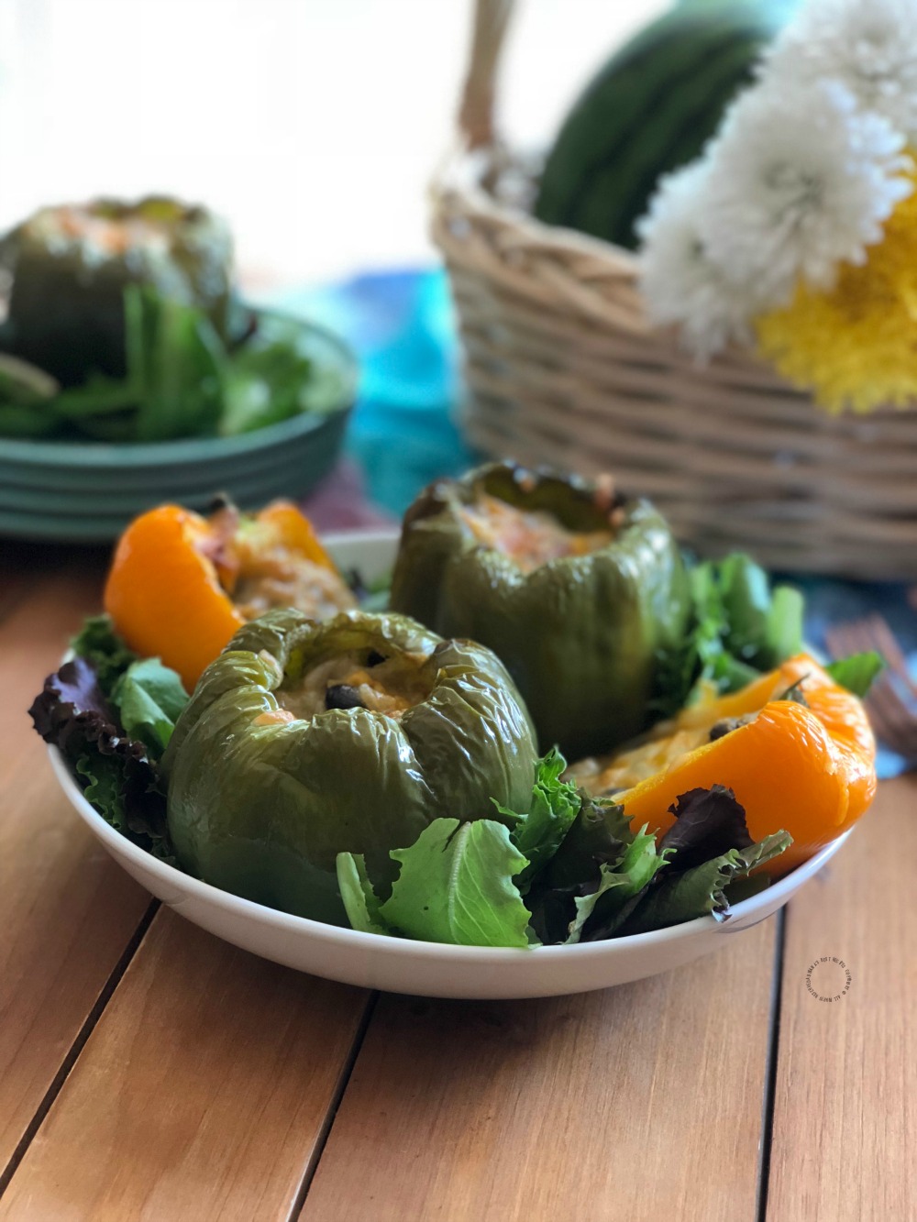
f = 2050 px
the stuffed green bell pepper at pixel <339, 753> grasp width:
9.7 centimeters
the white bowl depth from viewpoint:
51.4 centimeters
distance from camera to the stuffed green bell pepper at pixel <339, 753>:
53.5 centimeters
